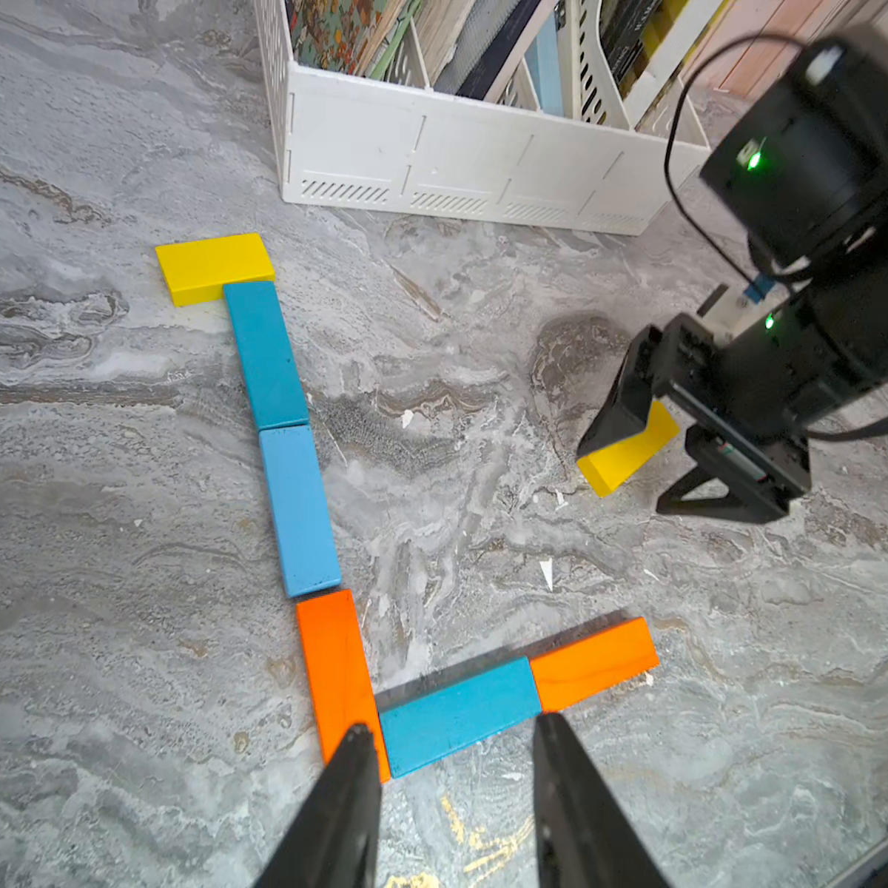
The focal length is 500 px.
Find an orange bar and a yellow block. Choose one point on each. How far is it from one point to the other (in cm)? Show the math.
Orange bar: at (338, 673), depth: about 24.8 cm
Yellow block: at (200, 266), depth: about 29.1 cm
Offset in the image plane: about 22.5 cm
Depth offset = 29.1 - 24.8 = 4.3 cm
Straight-line distance = sqrt(offset in the image plane^2 + depth offset^2) = sqrt(22.5^2 + 4.3^2) = 22.9 cm
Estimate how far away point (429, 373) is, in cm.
33.9
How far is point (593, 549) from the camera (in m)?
0.339
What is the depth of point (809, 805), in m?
0.334
